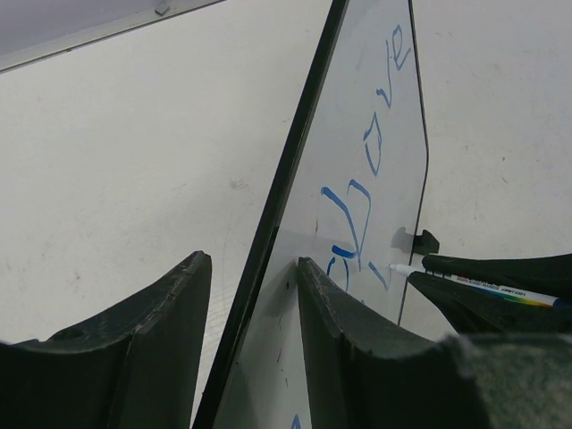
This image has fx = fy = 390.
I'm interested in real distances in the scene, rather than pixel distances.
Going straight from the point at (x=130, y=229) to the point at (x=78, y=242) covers six centimetres.
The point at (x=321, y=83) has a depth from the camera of fifteen centimetres.
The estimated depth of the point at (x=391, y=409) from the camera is four centimetres.
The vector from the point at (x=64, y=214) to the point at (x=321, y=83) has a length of thirty-seven centimetres.
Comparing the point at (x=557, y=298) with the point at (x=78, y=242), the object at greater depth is the point at (x=78, y=242).
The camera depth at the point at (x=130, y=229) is forty-one centimetres.
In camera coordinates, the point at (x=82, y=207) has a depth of forty-one centimetres.
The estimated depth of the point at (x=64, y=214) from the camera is forty-one centimetres.
